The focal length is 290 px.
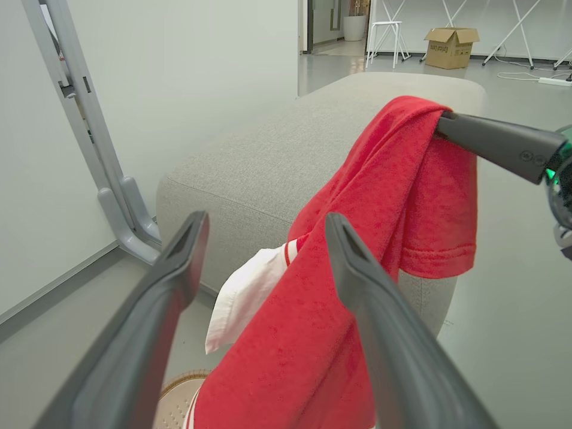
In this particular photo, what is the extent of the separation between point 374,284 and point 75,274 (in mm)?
924

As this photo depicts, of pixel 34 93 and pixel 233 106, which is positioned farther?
pixel 233 106

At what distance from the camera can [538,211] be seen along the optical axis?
996 millimetres

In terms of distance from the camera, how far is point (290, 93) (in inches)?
52.52

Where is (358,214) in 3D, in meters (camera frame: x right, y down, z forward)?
(0.051, 0.000, 0.212)

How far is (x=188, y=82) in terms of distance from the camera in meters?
0.838

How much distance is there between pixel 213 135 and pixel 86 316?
25.89 inches

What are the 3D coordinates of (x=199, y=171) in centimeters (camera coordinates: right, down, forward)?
(-16.3, -8.1, 54.1)

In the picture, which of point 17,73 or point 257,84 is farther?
point 257,84

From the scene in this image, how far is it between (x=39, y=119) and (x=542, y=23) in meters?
3.722

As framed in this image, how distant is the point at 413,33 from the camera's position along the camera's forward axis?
3.187 m

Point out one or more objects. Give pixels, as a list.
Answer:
- garment (305, 310)

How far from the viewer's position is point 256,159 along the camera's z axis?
0.543 meters

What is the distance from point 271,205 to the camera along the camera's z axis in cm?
45.8

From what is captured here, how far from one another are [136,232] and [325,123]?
600 millimetres

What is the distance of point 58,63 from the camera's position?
1.783 feet

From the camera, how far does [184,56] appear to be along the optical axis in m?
0.797

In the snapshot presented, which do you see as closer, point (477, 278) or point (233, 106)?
point (477, 278)
